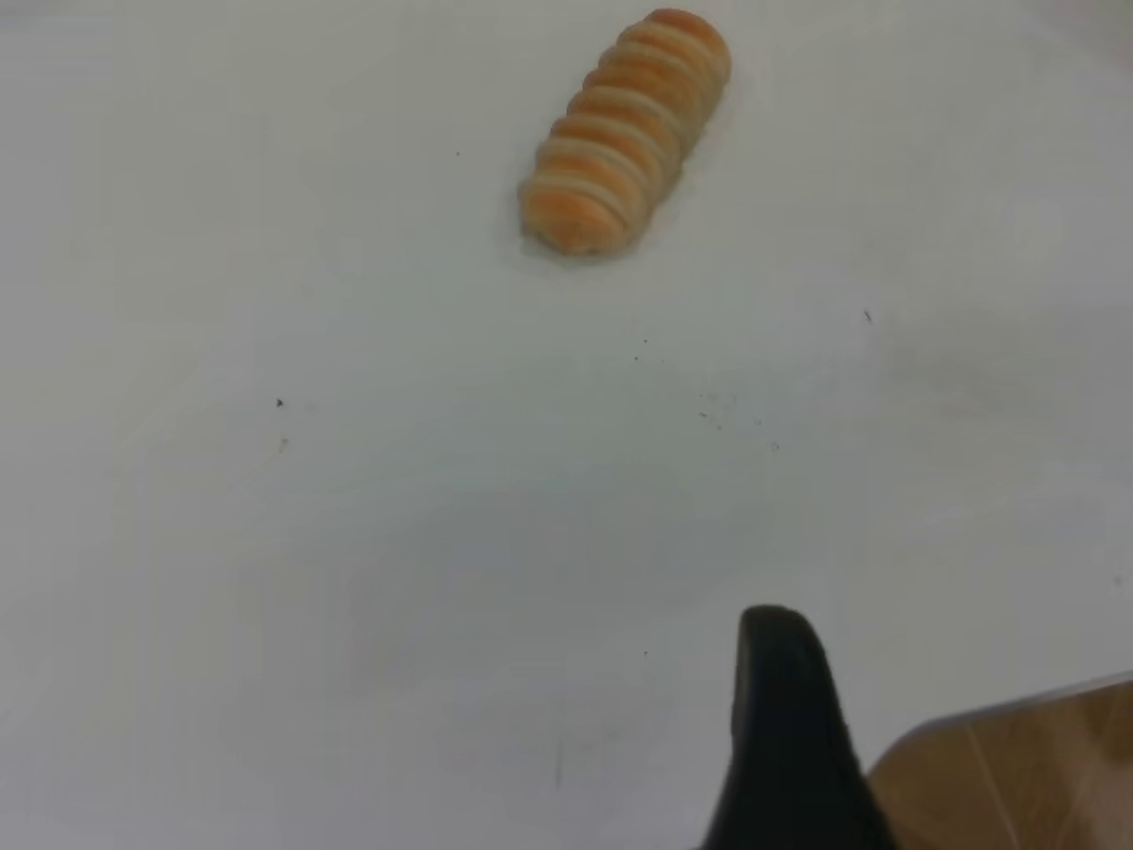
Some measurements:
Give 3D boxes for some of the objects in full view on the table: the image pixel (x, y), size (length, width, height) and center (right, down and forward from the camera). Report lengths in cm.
brown bread roll: [597, 181]; [13.7, 6.0, 3.9]; [3.0, -13.9, 53.1] cm

